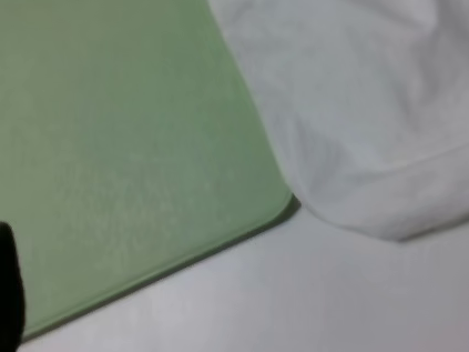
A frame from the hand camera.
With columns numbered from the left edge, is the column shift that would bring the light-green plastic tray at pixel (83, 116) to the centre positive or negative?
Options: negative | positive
positive
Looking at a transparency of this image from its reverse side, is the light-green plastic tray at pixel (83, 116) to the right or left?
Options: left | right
right
